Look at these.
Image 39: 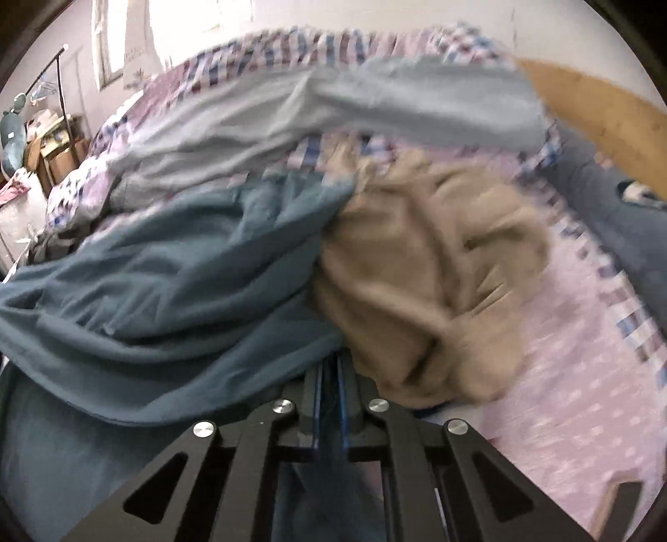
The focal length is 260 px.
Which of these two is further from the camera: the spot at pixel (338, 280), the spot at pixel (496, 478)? spot at pixel (338, 280)
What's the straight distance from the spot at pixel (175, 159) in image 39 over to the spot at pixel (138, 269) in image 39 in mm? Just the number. 306
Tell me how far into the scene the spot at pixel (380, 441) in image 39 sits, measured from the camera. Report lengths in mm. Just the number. 67
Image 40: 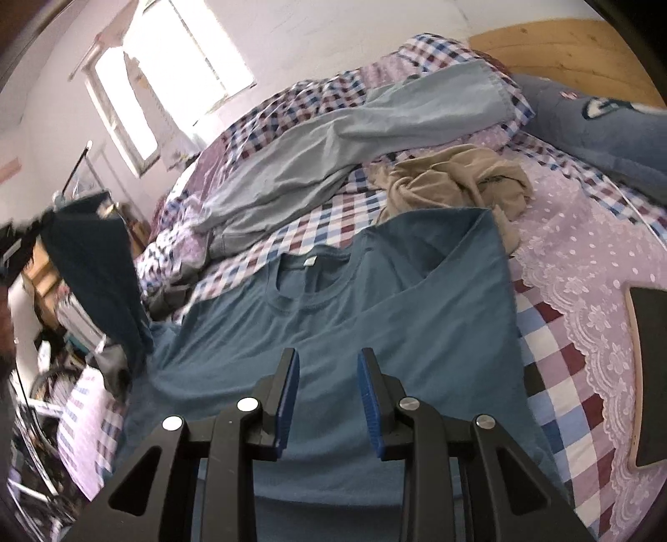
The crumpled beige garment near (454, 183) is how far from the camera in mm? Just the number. 256
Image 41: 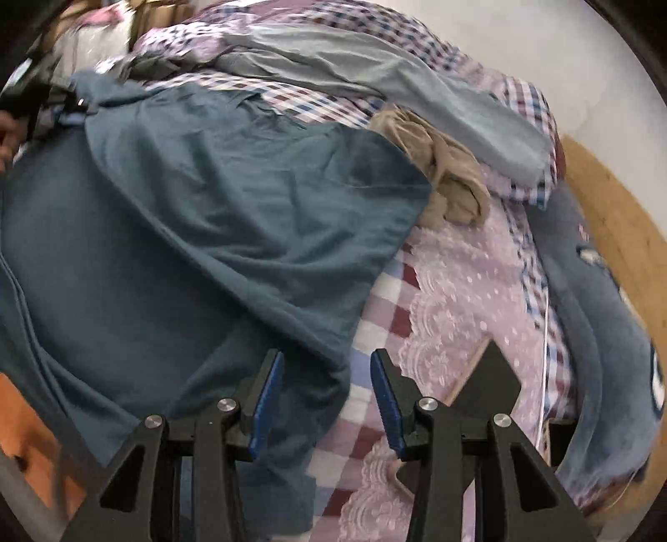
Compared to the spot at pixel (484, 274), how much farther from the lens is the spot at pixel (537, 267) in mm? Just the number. 120
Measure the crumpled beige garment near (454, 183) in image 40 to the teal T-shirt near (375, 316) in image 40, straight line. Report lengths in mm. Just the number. 181
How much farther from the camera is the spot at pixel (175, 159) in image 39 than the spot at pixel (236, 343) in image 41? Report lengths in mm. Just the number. 251
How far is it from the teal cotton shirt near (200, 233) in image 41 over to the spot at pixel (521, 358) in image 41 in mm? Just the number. 343
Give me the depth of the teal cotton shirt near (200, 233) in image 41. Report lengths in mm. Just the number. 170
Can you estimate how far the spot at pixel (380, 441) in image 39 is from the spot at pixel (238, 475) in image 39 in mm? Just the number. 42
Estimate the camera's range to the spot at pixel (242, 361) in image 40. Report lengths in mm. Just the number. 283
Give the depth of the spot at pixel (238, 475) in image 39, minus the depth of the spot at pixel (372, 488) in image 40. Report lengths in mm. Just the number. -86
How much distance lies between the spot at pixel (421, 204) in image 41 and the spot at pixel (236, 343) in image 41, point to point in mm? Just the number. 225
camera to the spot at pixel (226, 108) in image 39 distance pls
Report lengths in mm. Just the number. 425
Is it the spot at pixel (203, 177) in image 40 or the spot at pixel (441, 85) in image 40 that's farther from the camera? spot at pixel (203, 177) in image 40
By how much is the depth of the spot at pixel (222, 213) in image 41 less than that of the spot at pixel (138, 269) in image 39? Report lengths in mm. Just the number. 35
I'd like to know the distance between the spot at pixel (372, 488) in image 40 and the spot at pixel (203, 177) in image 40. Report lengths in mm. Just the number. 1009
